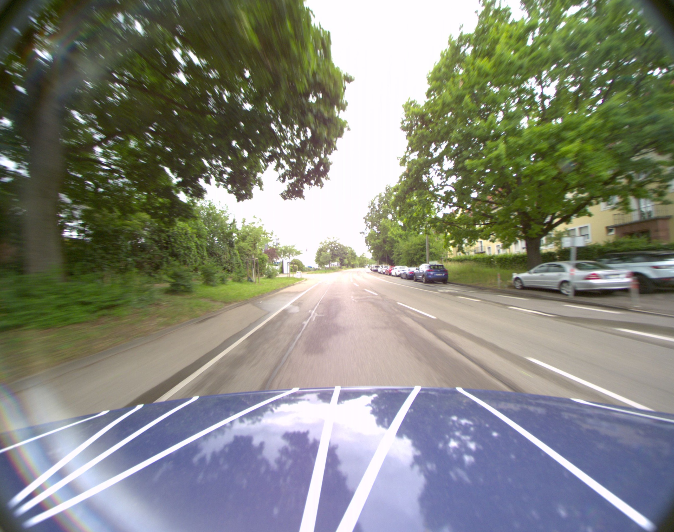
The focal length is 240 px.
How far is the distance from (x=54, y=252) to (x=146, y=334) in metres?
2.92

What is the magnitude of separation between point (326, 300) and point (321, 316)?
141 inches

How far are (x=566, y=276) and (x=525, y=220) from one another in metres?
5.48

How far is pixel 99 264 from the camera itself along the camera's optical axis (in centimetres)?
1113

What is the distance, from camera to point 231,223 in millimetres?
25034

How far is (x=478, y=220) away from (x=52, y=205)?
982 inches

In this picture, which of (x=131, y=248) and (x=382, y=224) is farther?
(x=382, y=224)

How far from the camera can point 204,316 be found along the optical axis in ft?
25.6

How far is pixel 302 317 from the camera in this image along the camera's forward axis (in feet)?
26.3

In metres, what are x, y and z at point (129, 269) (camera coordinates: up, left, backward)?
(-0.05, 11.20, -12.66)

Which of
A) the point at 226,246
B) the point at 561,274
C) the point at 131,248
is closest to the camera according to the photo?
the point at 561,274

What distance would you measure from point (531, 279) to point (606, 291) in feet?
9.97

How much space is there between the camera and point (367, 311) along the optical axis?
899 centimetres

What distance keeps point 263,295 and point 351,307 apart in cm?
586

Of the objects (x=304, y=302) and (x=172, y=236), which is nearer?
(x=304, y=302)

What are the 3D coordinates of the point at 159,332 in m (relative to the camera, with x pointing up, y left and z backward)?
(-1.57, 4.41, -5.83)

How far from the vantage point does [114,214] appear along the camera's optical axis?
11.2 meters

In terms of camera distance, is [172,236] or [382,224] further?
[382,224]

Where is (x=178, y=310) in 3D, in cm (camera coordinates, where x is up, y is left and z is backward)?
(-136, 523, -774)

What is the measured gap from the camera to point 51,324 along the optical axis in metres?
4.51

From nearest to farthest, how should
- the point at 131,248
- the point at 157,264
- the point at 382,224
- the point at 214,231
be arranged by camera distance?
1. the point at 131,248
2. the point at 157,264
3. the point at 214,231
4. the point at 382,224

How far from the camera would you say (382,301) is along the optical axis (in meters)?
11.4

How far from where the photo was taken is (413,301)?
11.0m
